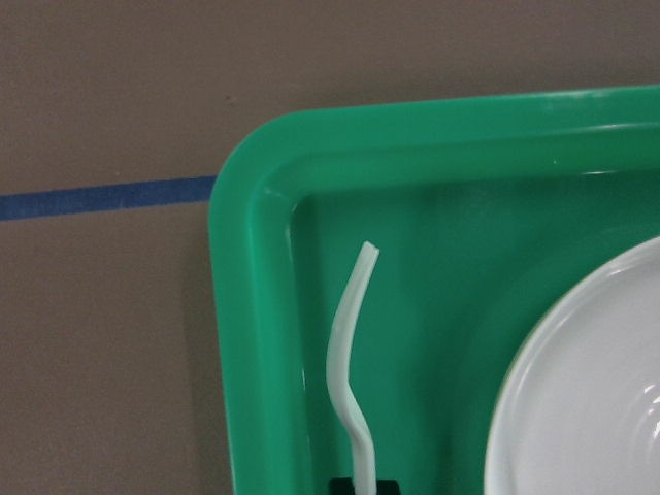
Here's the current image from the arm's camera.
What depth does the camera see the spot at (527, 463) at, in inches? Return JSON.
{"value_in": 7.2}
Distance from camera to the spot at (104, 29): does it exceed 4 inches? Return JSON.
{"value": true}
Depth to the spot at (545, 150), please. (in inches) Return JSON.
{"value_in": 6.6}
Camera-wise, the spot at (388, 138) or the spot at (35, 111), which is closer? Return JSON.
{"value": "spot at (388, 138)"}
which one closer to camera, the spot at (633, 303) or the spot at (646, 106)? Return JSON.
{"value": "spot at (646, 106)"}
